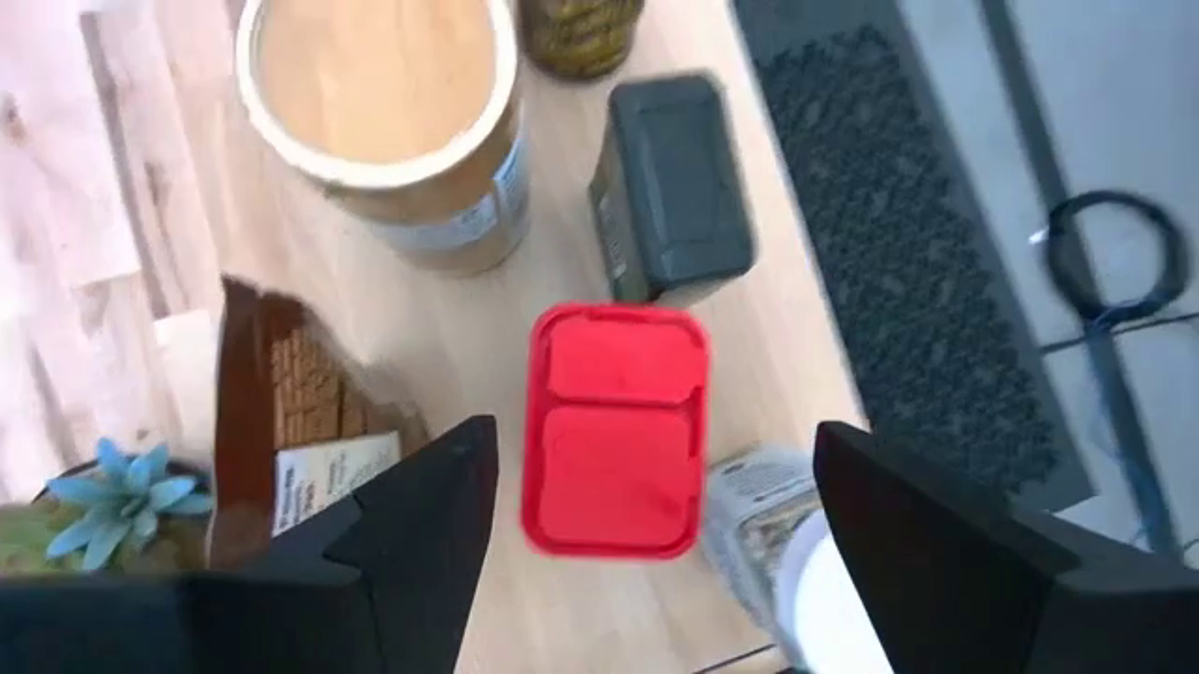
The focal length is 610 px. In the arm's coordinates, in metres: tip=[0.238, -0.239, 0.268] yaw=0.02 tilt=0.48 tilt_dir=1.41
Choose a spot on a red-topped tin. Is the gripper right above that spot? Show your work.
Red-topped tin: at (615, 431)
Going straight down, the gripper lands at: (639, 439)
Offset right in the image ≈ -0.006 m
Offset up in the image ≈ 0.002 m
Image right, in the arm's axes = (cos(yaw), sin(yaw)) = (cos(0.02), sin(0.02)) = (1.000, 0.020)
Image up, in the arm's axes = (-sin(yaw), cos(yaw)) = (-0.020, 1.000)
Move = offset right · image right + offset up · image up = -0.006 · (1.000, 0.020) + 0.002 · (-0.020, 1.000) = (-0.006, 0.002) m
Target = tip + move = (0.238, -0.239) + (-0.006, 0.002) = (0.232, -0.237) m
Length of the move = √((-0.006)² + 0.002²) = 0.006 m
Lined up (within 0.02 m)? 0.006 < 0.02, so yes
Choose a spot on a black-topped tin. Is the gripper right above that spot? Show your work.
Black-topped tin: at (675, 178)
Going straight down, the gripper lands at: (639, 439)
Offset right in the image ≈ 0.012 m
Offset up in the image ≈ 0.068 m
Image right, in the arm's axes = (cos(yaw), sin(yaw)) = (cos(0.02), sin(0.02)) = (1.000, 0.020)
Image up, in the arm's axes = (-sin(yaw), cos(yaw)) = (-0.020, 1.000)
Move = offset right · image right + offset up · image up = 0.012 · (1.000, 0.020) + 0.068 · (-0.020, 1.000) = (0.011, 0.068) m
Target = tip + move = (0.238, -0.239) + (0.011, 0.068) = (0.249, -0.171) m
Length of the move = √(0.011² + 0.068²) = 0.069 m
Lined up (within 0.02 m)? 0.069 ≥ 0.02, so no
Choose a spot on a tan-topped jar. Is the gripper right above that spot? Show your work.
Tan-topped jar: at (384, 94)
Going straight down, the gripper lands at: (639, 439)
Offset right in the image ≈ -0.057 m
Offset up in the image ≈ 0.073 m
Image right, in the arm's axes = (cos(yaw), sin(yaw)) = (cos(0.02), sin(0.02)) = (1.000, 0.020)
Image up, in the arm's axes = (-sin(yaw), cos(yaw)) = (-0.020, 1.000)
Move = offset right · image right + offset up · image up = -0.057 · (1.000, 0.020) + 0.073 · (-0.020, 1.000) = (-0.058, 0.072) m
Target = tip + move = (0.238, -0.239) + (-0.058, 0.072) = (0.180, -0.167) m
Length of the move = √((-0.058)² + 0.072²) = 0.092 m
Lined up (within 0.02 m)? 0.092 ≥ 0.02, so no
